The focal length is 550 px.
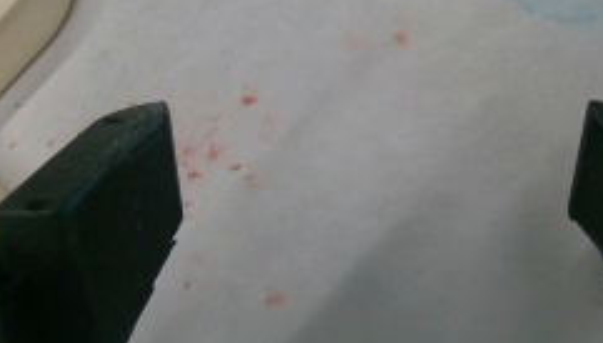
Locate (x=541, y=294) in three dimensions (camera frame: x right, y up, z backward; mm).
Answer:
(48, -24, -105)

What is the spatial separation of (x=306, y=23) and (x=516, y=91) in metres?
0.066

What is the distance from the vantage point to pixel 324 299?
12.2 cm

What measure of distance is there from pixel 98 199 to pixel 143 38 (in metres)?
0.121

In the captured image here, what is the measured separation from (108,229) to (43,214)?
0.038 ft

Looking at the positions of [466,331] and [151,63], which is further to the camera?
[151,63]

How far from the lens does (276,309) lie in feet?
0.414

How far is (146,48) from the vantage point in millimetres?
185

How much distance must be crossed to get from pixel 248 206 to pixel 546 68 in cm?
8.1

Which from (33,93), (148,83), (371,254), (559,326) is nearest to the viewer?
(559,326)

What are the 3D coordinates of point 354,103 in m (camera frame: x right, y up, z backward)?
(0.014, 0.018, -0.142)

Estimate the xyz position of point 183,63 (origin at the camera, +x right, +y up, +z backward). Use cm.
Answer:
(-3.6, 3.4, -17.4)

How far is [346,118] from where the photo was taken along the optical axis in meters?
0.141

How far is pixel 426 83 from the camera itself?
5.33 inches

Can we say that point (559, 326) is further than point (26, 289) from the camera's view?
Yes

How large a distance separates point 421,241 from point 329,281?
2.3cm

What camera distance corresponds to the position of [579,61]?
4.79 inches

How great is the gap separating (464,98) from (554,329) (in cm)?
5.7

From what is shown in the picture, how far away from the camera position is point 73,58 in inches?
7.78

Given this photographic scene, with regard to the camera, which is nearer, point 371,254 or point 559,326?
point 559,326

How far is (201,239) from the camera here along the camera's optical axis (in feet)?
0.469

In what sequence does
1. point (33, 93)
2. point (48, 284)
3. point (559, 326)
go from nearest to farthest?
point (48, 284) < point (559, 326) < point (33, 93)

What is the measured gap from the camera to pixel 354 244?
125 millimetres
